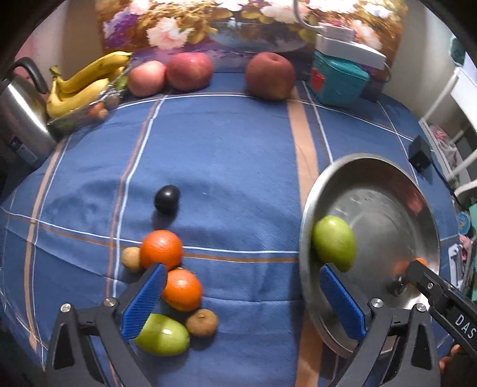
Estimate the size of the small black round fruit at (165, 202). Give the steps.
Physical size ≈ 2.6 cm
Edge pixels: (164, 213), (169, 184)
Apparent size = sqrt((169 - 164)^2 + (213 - 184)^2) = 29 px
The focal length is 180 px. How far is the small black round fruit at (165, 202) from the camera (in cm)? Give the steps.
Depth = focal length * physical size / apparent size = 180 * 2.6 / 29 = 16.1 cm
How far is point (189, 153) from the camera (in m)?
0.192
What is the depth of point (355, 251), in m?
0.135
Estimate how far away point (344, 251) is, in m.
0.130
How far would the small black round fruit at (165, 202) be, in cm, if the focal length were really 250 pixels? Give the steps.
Depth = focal length * physical size / apparent size = 250 * 2.6 / 29 = 22.4 cm
